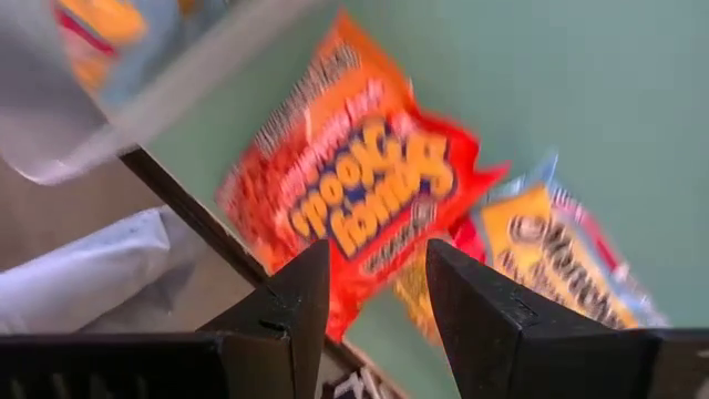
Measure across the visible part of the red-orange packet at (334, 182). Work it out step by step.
Actual size ≈ 12.8 cm
Edge pixels: (259, 261), (414, 101)
Size in pixels = √((414 − 259)² + (261 − 101)²) = 223 px
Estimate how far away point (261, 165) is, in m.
0.205
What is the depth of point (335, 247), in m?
0.198
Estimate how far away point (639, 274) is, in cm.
20.8
